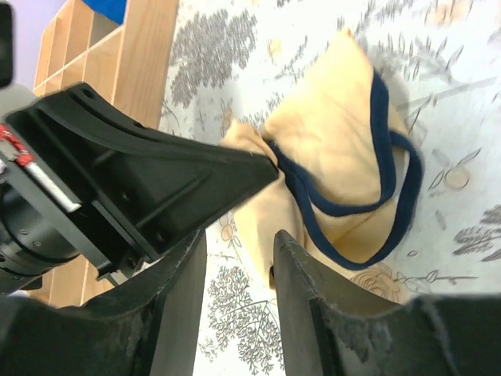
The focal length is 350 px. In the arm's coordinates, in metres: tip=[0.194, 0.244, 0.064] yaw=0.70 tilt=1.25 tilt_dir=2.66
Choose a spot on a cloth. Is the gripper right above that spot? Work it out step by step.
Cloth: at (332, 139)
Spot straight below the gripper: (323, 244)
Offset right in the image ≈ 0.022 m
Offset up in the image ≈ 0.049 m
Image right, in the arm's axes = (cos(yaw), sin(yaw)) = (cos(0.70), sin(0.70)) = (0.765, 0.644)
Image up, in the arm's axes = (-sin(yaw), cos(yaw)) = (-0.644, 0.765)
Move = offset right × image right + offset up × image up = 0.022 × (0.765, 0.644) + 0.049 × (-0.644, 0.765) = (-0.015, 0.052) m
Goal = tip + move = (0.194, 0.244) + (-0.015, 0.052) = (0.179, 0.296) m
Length of the move = √((-0.015)² + 0.052²) = 0.054 m
Lined up (within 0.02 m)? 0.054 ≥ 0.02, so no
